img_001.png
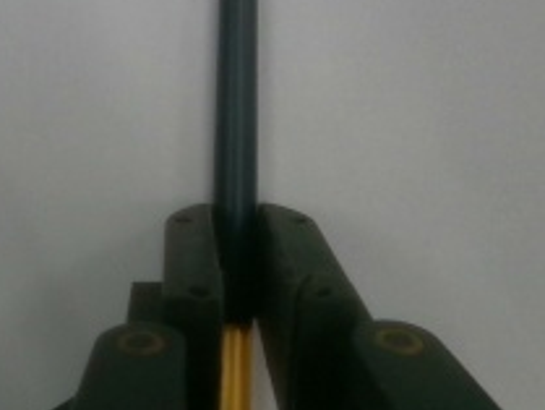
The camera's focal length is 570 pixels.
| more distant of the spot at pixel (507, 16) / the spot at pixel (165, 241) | the spot at pixel (507, 16) |
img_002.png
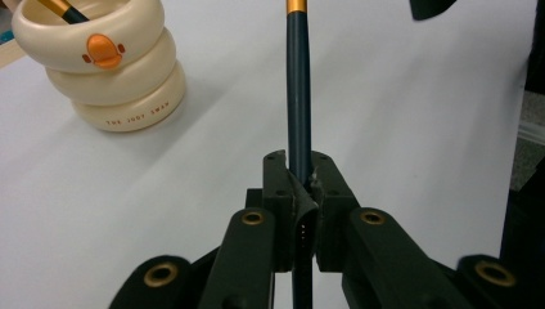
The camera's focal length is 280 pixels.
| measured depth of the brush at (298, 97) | 7.7 cm |
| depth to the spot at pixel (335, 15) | 36.7 cm |
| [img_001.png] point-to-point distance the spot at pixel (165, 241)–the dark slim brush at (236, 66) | 3.7 cm |
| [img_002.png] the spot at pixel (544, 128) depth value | 118.5 cm |
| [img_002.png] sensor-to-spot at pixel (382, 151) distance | 23.7 cm |
